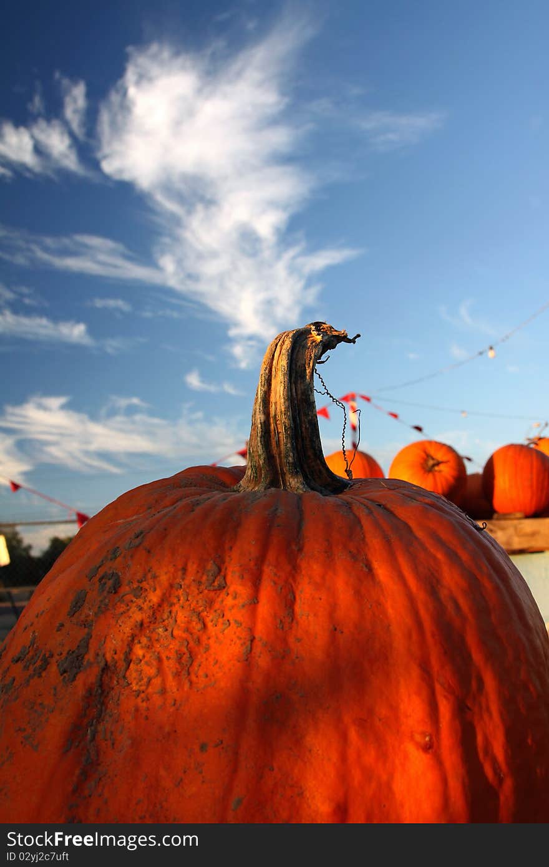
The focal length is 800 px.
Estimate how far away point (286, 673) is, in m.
0.450
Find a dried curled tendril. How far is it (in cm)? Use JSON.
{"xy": [342, 435], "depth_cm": 61.3}
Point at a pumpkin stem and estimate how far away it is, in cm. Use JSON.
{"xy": [291, 416], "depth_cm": 57.1}
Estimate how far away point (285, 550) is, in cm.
48.6
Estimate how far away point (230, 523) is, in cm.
50.4
